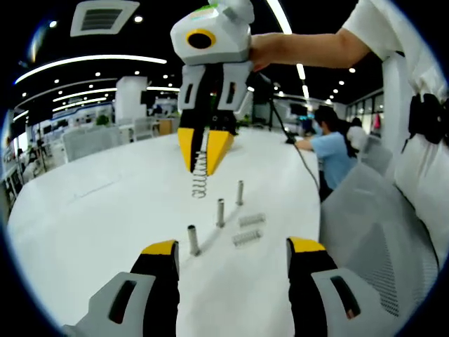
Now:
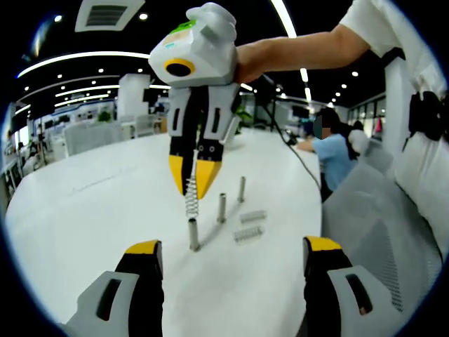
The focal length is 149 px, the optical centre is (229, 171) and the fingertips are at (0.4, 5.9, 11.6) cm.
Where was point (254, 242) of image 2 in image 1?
[253, 245]
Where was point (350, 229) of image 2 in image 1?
[349, 230]
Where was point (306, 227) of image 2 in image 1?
[304, 229]
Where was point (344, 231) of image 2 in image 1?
[342, 232]
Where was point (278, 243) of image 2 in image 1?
[277, 246]
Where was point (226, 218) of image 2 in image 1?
[225, 222]
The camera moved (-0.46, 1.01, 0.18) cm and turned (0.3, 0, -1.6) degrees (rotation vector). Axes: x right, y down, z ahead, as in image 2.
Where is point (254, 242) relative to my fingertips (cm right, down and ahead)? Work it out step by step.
Same point in image 1: (253, 245)
Lens distortion: small
Corrected for the turn = (253, 245) rotated by (-0.3, 0, 1.6) degrees = (251, 247)
Shift in y = 247 − 242 = 5 px, too small to triangulate
Depth by eye ≈ 22.4 cm
Right of the camera ≈ 4.2 cm
Down from the camera ≈ 11.7 cm
Offset = (right, down, depth) − fingertips = (4.2, 11.7, 22.4) − (0.4, 5.9, 11.6) = (3.8, 5.8, 10.8) cm
Between the fingers? no
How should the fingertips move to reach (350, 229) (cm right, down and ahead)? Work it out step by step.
Same point in image 1: (349, 230)
Lens distortion: too large to triangulate
Depth by eye ≈ 19.5 cm
Right of the camera ≈ 22.7 cm
Down from the camera ≈ 11.0 cm
Offset = (right, down, depth) − fingertips = (22.7, 11.0, 19.5) − (0.4, 5.9, 11.6) = (22.3, 5.1, 7.9) cm
Between the fingers? no
